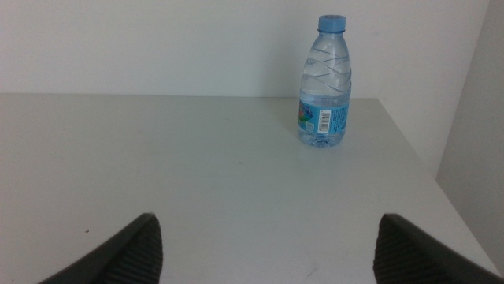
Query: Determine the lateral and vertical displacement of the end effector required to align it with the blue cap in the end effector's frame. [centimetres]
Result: 8.5 centimeters right and 5.6 centimeters up
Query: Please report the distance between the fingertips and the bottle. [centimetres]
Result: 35.0 centimeters
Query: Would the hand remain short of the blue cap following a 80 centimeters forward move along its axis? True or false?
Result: False
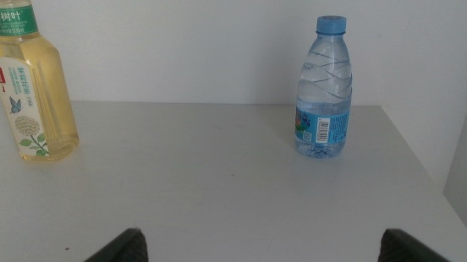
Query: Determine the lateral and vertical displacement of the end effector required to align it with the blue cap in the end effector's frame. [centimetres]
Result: 8.5 centimeters right and 5.5 centimeters up
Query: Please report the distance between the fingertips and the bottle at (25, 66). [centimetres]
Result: 39.8 centimeters
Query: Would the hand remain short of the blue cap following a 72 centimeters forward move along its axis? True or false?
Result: False
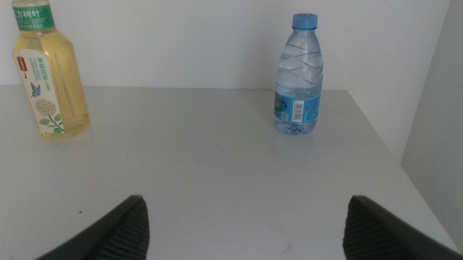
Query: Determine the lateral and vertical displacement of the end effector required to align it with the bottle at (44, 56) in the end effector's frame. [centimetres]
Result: 24.2 centimeters left and 1.4 centimeters up
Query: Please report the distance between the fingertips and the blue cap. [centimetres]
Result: 35.2 centimeters
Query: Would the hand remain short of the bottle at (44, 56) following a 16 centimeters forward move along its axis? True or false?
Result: True
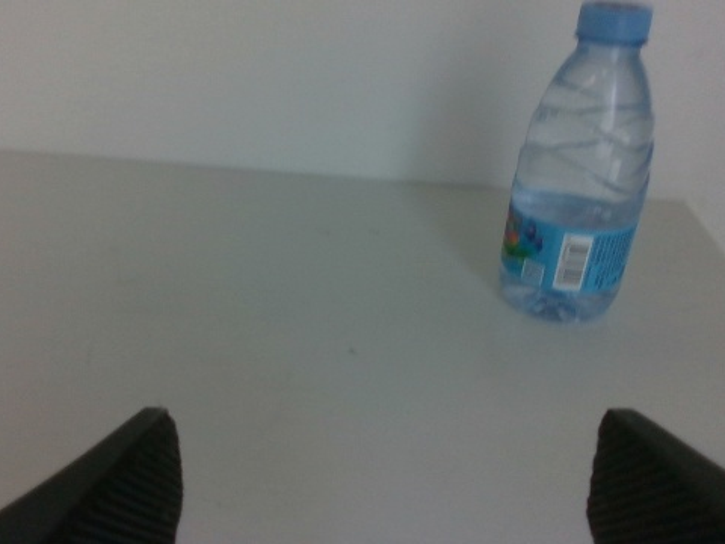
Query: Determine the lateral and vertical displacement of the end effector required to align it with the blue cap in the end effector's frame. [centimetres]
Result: 10.7 centimeters right and 6.9 centimeters up
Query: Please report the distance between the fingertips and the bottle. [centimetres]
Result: 24.8 centimeters
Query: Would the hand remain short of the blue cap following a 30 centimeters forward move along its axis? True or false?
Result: False
